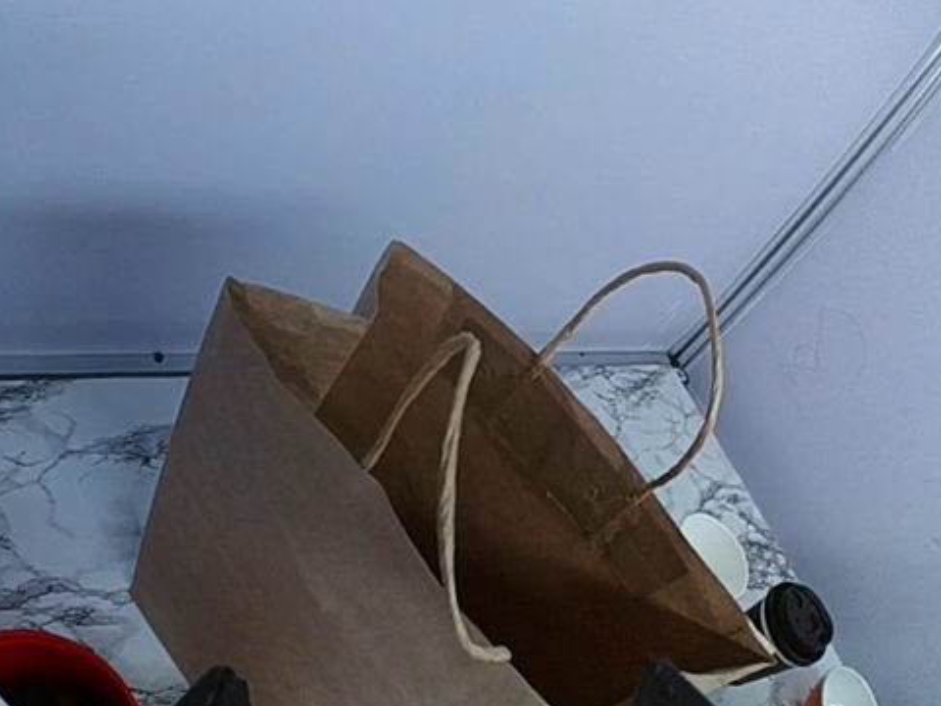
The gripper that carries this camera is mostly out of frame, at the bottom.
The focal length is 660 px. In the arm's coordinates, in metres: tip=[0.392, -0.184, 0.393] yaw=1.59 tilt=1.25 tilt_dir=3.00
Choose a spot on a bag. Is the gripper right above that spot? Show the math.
Bag: at (289, 561)
Spot straight below the gripper: below the image
Offset right in the image: about 0.002 m
Offset up in the image: about 0.088 m
Image right, in the arm's axes = (cos(yaw), sin(yaw)) = (cos(1.59), sin(1.59)) = (-0.019, 1.000)
Image up, in the arm's axes = (-sin(yaw), cos(yaw)) = (-1.000, -0.019)
Move = offset right * image right + offset up * image up = 0.002 * (-0.019, 1.000) + 0.088 * (-1.000, -0.019) = (-0.088, 0.000) m
New position = tip + move = (0.392, -0.184) + (-0.088, 0.000) = (0.304, -0.184) m
Distance to move = sqrt((-0.088)^2 + 0.000^2) = 0.088 m
Lined up (within 0.02 m)? 0.088 >= 0.02, so no
